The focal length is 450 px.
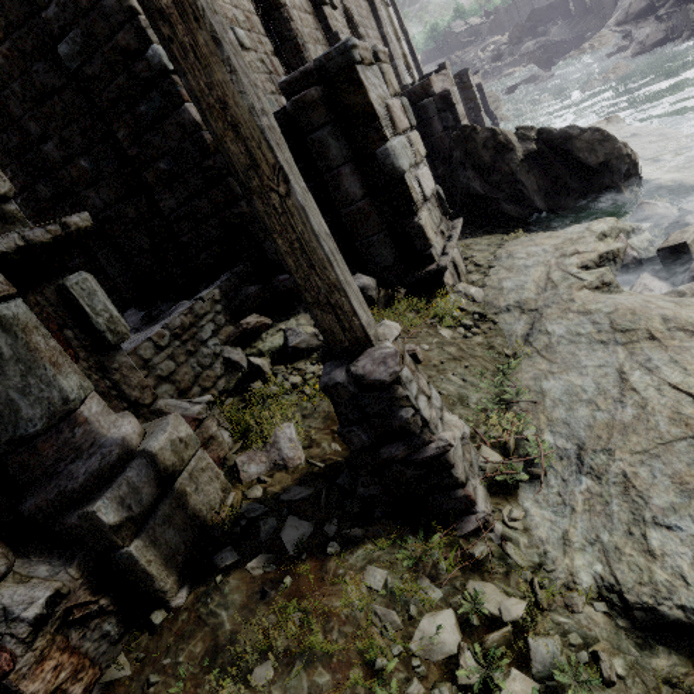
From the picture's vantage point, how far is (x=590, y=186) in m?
9.21

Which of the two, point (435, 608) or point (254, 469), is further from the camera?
point (254, 469)

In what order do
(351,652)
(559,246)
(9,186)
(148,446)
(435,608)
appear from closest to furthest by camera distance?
(351,652) < (435,608) < (148,446) < (9,186) < (559,246)

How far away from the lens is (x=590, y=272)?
601 cm

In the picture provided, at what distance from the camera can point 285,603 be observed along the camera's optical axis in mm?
2755

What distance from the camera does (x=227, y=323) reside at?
5.79 m

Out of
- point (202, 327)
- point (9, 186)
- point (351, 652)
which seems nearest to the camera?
point (351, 652)

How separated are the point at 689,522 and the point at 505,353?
2.91 meters

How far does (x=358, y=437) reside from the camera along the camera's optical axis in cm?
298

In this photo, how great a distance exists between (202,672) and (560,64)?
1749 inches

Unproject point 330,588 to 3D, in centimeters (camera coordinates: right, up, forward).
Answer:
(-9, -146, 277)

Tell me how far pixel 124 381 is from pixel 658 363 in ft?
14.9

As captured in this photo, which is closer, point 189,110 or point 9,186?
point 9,186

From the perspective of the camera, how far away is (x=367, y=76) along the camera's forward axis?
18.6 ft

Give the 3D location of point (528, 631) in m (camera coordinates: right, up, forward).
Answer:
(1.01, -1.57, 2.49)

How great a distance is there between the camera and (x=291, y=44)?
11.5 m

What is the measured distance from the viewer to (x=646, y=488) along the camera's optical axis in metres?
2.98

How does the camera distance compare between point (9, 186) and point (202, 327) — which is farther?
point (202, 327)

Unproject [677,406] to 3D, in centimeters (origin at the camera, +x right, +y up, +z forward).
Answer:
(250, -45, 330)

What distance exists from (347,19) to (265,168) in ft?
63.3

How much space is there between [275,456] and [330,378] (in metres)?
1.32

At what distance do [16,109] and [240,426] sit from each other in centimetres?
648

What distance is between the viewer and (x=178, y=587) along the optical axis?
2945mm
